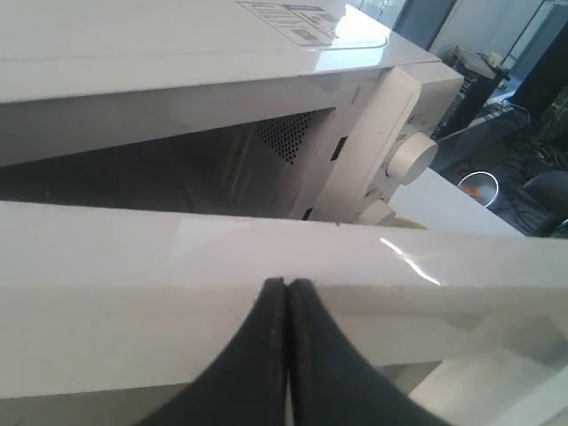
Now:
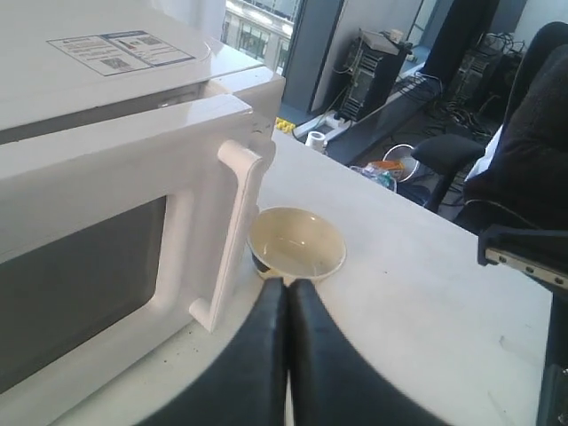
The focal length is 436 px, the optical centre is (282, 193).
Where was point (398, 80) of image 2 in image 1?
[484, 105]
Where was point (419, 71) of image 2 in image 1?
[507, 99]
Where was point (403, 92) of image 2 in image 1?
[487, 118]
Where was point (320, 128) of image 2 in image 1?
hidden
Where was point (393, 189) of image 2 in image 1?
hidden
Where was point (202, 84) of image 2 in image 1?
[385, 70]
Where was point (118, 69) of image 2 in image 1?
[309, 41]
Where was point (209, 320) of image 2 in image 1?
hidden
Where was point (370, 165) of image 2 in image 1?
hidden
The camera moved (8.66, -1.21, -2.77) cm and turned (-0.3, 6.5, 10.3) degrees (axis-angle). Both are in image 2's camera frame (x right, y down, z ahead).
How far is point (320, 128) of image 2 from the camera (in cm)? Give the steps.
In image 1: hidden, so can't triangulate
Depth ≈ 285.2 cm
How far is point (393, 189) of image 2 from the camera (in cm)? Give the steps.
In image 1: hidden, so can't triangulate
Depth ≈ 232.6 cm
